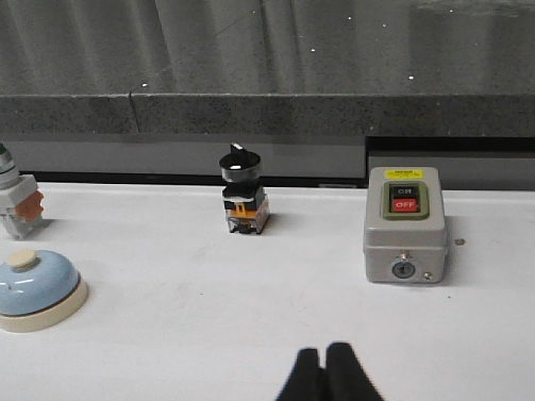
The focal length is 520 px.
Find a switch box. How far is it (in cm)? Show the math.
Position in the image: (404, 228)
Edge pixels: (365, 225), (445, 225)
Span in pixels = 445 − 365 = 80 px
Actual span ≈ 5.5 cm
Distance = focal length × actual span / span in pixels = 520 × 5.5 / 80 = 35.8 cm
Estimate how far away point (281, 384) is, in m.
0.318
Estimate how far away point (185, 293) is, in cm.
39.7
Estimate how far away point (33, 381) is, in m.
0.331
